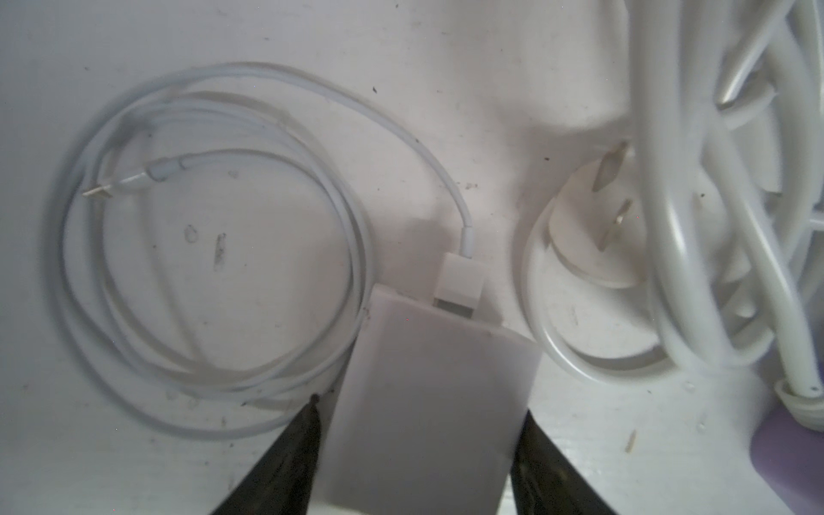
Move the end effector until it points at the white adapter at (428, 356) — how far in each direction, sideways and vertical?

5 mm right, 32 mm up

